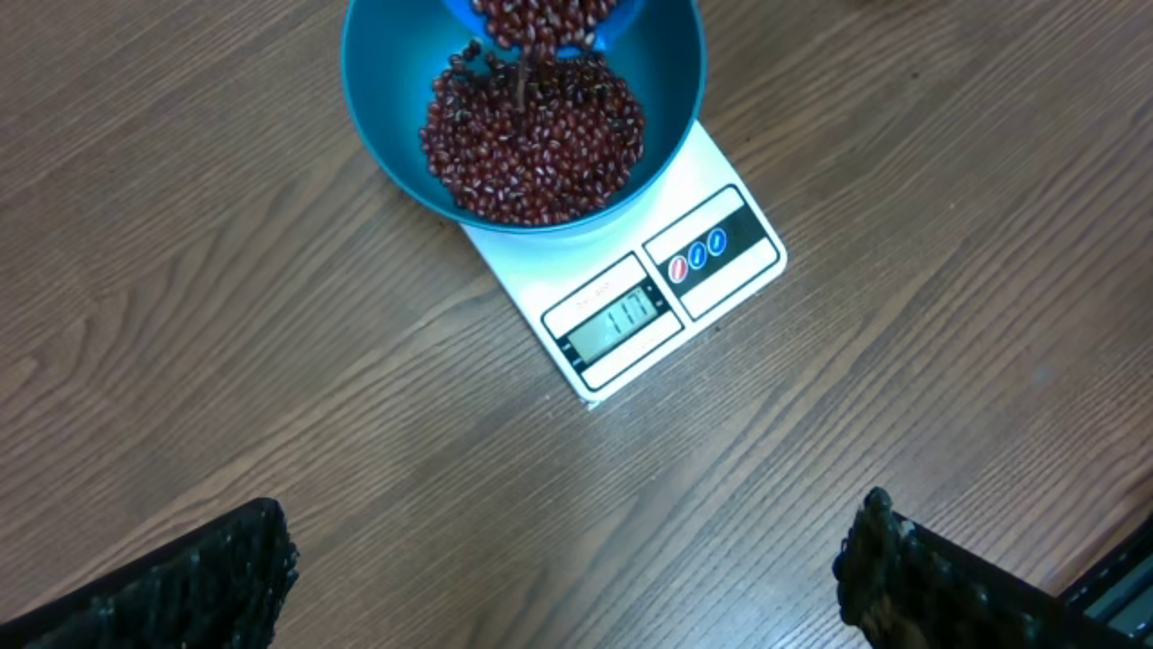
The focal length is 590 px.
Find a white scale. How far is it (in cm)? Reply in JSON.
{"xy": [622, 285], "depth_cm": 34.5}
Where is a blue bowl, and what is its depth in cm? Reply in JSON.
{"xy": [406, 35], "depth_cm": 30.5}
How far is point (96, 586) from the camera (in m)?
0.065
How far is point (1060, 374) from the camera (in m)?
0.371
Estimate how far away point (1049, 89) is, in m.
0.389
